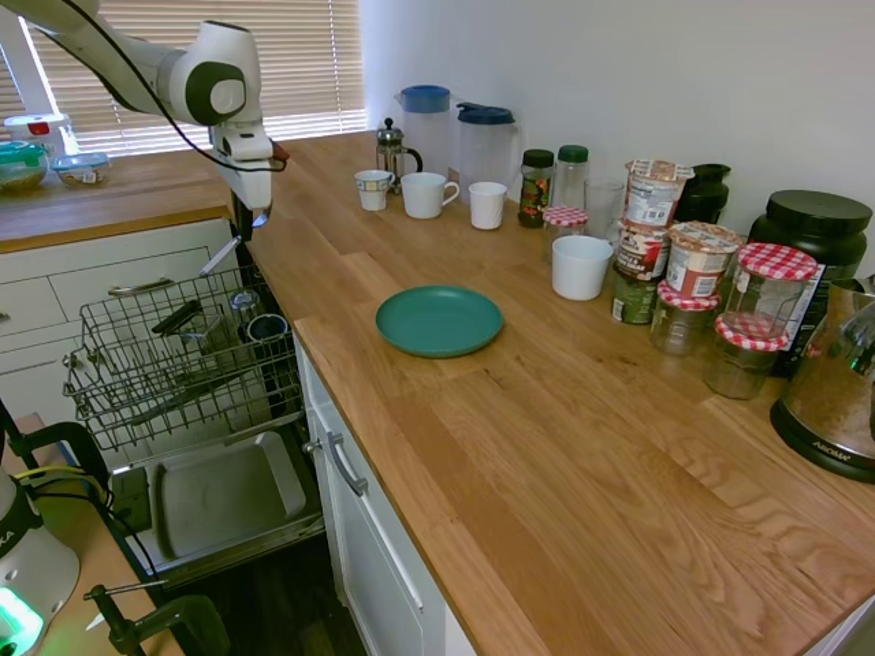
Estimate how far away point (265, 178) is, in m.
0.841
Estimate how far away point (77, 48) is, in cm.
65.7
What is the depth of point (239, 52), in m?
0.770
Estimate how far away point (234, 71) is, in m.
0.754
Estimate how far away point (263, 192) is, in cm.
84.8
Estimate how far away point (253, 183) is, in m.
0.834
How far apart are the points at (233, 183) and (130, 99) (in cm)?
18.8
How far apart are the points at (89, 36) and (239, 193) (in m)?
0.275
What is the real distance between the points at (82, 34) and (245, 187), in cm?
26.5
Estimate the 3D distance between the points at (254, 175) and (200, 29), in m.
0.208
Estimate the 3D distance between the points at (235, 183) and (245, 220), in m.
0.085
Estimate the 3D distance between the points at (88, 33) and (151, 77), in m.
0.079
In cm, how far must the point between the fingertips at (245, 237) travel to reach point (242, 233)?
1.9
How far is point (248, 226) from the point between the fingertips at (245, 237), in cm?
3.1
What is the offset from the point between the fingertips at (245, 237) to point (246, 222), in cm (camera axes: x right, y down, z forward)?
1.4, -2.2, -3.1
